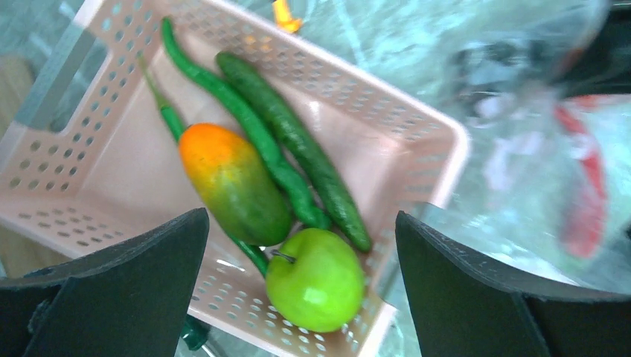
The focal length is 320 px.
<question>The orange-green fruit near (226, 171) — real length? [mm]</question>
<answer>About 115 mm, I think.</answer>
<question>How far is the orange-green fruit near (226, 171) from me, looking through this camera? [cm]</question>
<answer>Close to 24.8 cm.</answer>
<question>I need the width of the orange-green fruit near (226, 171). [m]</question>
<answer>I'd put it at 0.056 m.</answer>
